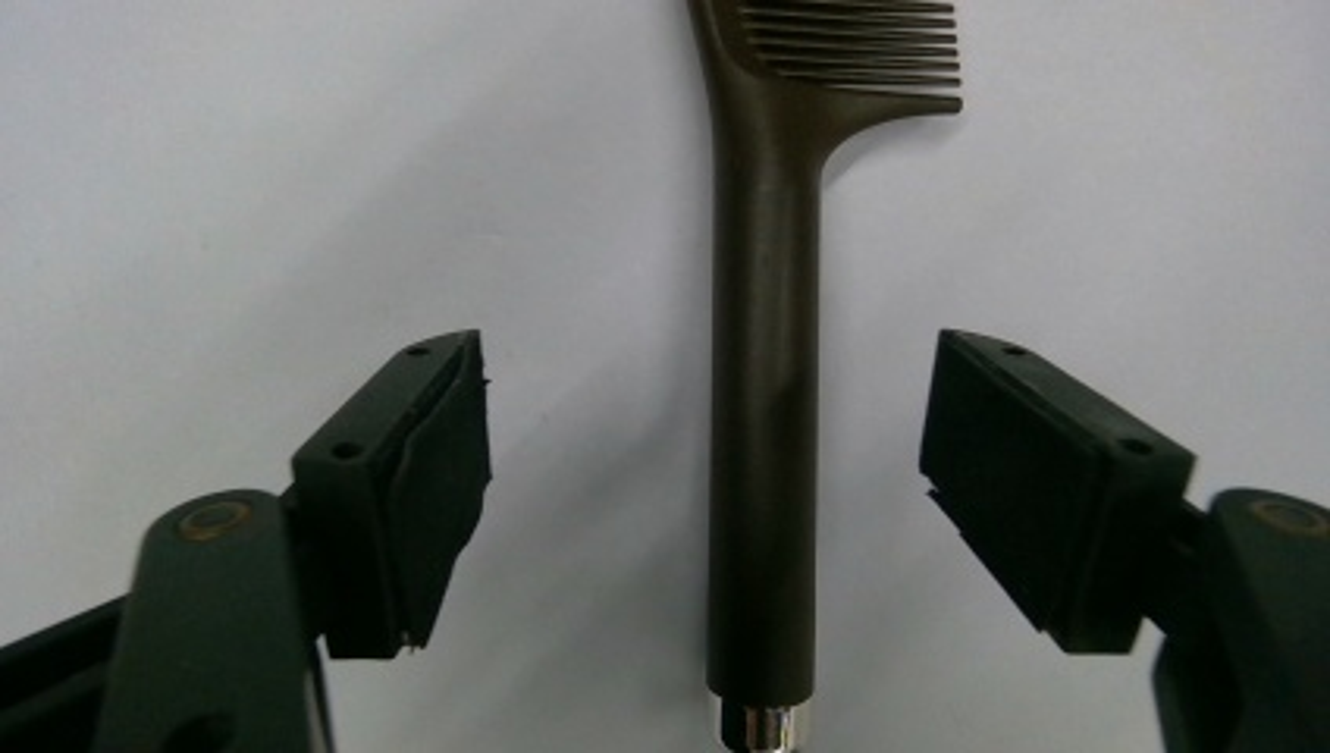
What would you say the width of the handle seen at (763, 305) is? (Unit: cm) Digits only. 1.8
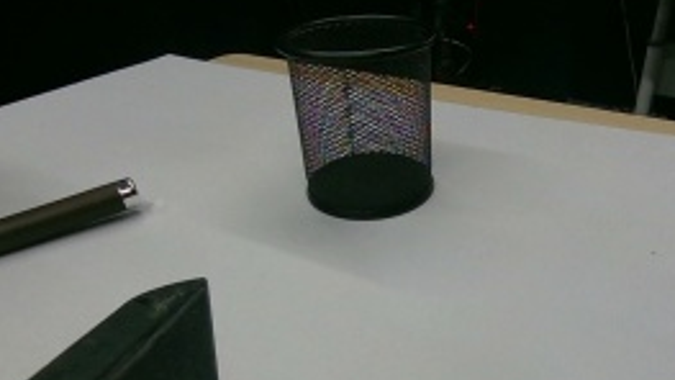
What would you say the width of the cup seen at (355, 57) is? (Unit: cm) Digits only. 7.5
